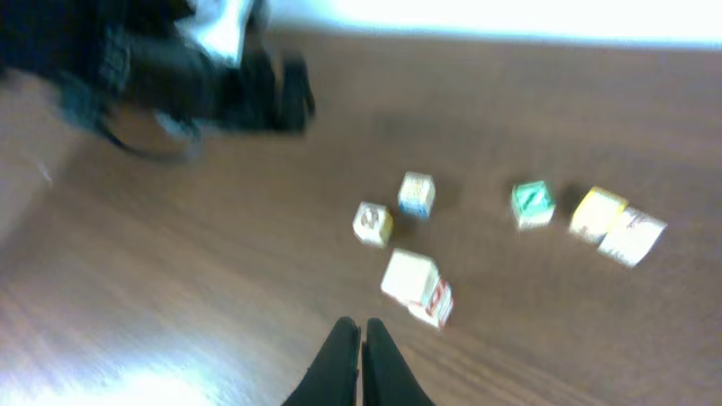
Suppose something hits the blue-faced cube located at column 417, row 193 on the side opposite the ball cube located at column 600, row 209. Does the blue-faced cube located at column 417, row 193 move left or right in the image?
right

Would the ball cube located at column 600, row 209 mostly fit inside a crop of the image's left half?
no

